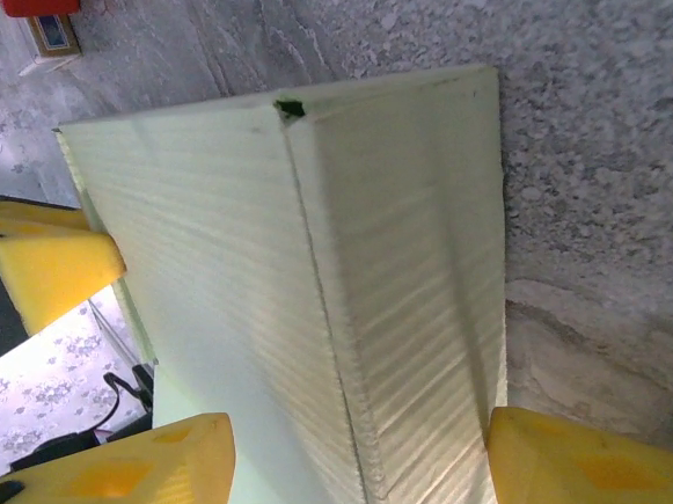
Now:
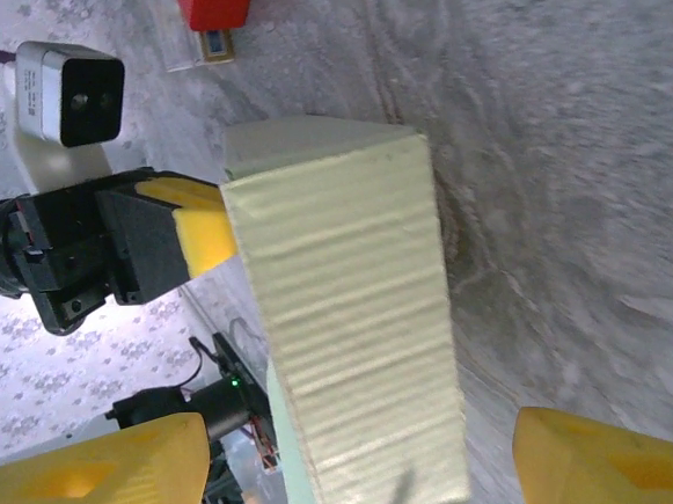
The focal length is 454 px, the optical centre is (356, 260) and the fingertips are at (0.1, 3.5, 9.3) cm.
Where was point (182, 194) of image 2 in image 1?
[3, 220]
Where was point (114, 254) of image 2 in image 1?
out of view
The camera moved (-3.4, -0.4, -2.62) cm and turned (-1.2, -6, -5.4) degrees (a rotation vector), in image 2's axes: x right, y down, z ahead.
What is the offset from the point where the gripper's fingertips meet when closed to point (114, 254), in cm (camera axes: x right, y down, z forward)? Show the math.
Same point in image 1: out of view, so can't triangulate
Depth by eye ~ 23.2 cm
Right of the camera = (x - centre x) * depth / focal length = (114 - 356) * 23.2 / 454 = -12.4 cm
Down from the camera = (y - centre y) * depth / focal length = (254 - 260) * 23.2 / 454 = -0.3 cm
From the fingertips = (right, down, depth) - fingertips = (-12.4, -0.3, 23.2) - (0.1, 3.5, 9.3) = (-12.5, -3.8, 13.9) cm
Between the fingers? no
